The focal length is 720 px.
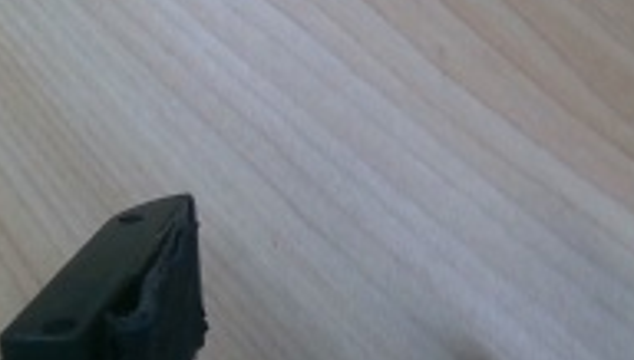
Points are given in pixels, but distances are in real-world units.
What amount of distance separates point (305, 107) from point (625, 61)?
7.4 centimetres

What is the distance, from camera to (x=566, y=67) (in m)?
0.154

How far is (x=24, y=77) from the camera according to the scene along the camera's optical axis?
0.137 m

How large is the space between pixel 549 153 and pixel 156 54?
8.1cm

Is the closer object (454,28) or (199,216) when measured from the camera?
(199,216)

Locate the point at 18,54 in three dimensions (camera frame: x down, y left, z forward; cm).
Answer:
(-2.3, 5.5, 13.8)

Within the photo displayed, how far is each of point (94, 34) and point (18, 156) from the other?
0.094ft

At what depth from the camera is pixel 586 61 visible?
0.510 feet

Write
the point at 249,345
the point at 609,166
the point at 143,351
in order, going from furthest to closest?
the point at 609,166, the point at 249,345, the point at 143,351

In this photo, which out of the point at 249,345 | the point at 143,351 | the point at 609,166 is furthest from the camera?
the point at 609,166

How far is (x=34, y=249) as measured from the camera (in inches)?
4.87

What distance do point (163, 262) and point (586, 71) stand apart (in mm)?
110

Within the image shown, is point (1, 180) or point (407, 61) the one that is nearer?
point (1, 180)

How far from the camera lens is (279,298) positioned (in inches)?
4.95

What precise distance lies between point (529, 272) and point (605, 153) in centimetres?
3.3

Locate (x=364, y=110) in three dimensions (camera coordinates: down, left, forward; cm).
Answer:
(-1.4, -1.0, 14.3)

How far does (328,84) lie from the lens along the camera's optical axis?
0.473 feet

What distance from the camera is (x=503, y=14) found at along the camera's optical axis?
0.517 feet

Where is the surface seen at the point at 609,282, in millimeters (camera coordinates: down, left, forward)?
(20, -57, 134)

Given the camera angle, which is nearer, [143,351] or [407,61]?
[143,351]

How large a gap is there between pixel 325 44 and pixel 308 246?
1.72 inches

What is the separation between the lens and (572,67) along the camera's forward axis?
154mm

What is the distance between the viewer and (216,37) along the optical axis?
14.5 cm
